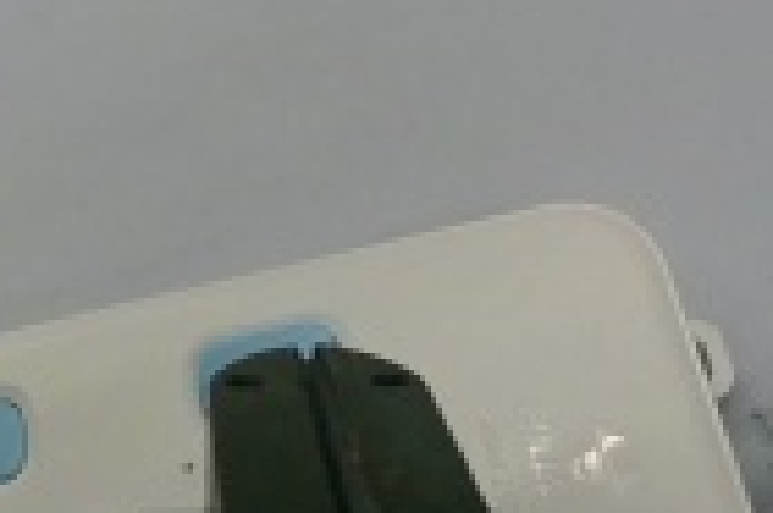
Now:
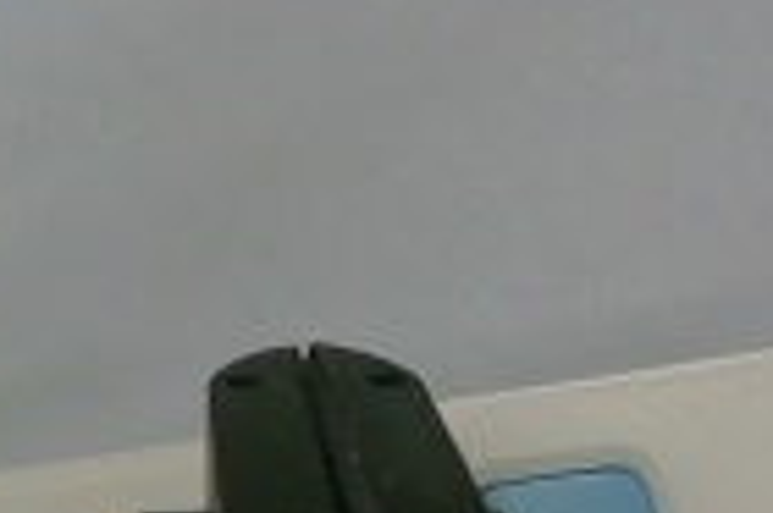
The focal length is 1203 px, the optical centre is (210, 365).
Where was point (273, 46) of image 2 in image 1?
[93, 39]
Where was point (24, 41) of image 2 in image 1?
out of view
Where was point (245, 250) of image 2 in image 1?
[68, 207]
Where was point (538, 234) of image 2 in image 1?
[305, 176]
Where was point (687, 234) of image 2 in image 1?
[425, 168]
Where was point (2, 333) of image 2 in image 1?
out of view
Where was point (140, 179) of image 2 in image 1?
out of view
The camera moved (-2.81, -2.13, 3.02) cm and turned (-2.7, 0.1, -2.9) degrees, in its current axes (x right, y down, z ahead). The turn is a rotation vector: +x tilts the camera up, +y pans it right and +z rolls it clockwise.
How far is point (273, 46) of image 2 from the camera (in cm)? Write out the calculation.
Same point in image 1: (93, 39)
Lens distortion: small
Corrected for the turn = (93, 39) rotated by (2.7, -0.1, 2.9) degrees = (108, -28)
Disparity in x = 108 - 273 = -165 px
Pixels from centre = 108 - 210 = -102 px
Depth = (focal length * move right - pixels from centre * move ahead) / disparity = (1203 * (-2.81) - (-102) * 3.02) / (-165) = (-3380.43 - (-308.04)) / (-165) = -3072.39 / (-165) = 18.6 cm
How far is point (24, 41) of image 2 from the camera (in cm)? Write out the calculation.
Same point in image 1: out of view, so can't triangulate
Depth ≈ 19.5 cm
